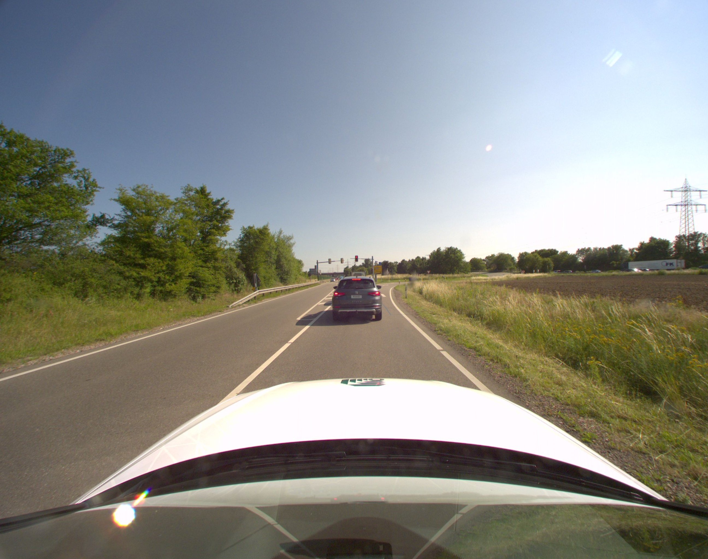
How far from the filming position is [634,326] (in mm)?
5413

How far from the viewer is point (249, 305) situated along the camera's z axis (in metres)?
16.0

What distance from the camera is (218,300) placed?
18.0 m

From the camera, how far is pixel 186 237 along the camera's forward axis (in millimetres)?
15031

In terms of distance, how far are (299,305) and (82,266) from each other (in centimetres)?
893

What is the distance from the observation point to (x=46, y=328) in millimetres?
7121

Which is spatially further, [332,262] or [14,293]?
[332,262]

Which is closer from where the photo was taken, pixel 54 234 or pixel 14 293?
pixel 14 293

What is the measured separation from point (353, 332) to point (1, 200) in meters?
14.5

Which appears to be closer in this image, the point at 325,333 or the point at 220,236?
the point at 325,333

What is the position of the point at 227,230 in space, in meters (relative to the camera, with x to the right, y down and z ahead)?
(-9.54, -3.39, 19.20)

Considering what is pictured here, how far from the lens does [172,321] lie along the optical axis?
997 centimetres

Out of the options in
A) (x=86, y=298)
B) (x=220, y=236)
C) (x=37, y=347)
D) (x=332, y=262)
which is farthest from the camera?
(x=332, y=262)

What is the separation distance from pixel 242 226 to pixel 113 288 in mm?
16751

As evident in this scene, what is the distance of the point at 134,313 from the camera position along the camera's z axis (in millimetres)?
10143

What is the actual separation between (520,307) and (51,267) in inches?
685

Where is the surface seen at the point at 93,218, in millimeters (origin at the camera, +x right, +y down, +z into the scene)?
(-13001, -2868, 12996)

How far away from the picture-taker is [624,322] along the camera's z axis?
5.86m

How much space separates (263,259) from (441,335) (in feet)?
83.5

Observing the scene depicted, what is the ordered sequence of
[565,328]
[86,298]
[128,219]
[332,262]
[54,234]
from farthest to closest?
[332,262], [128,219], [54,234], [86,298], [565,328]

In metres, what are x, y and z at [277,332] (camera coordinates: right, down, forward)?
(-2.33, 1.54, 7.59)

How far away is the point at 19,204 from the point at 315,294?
57.9 ft

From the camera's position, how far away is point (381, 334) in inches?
280
